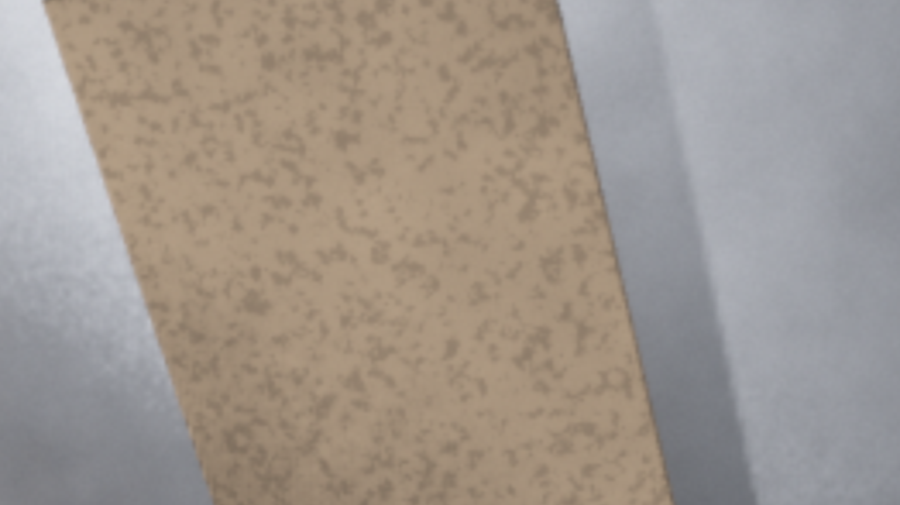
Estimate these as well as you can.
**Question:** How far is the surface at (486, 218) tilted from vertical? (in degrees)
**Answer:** ~90°

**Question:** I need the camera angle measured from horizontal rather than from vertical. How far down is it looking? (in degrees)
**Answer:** ~72°

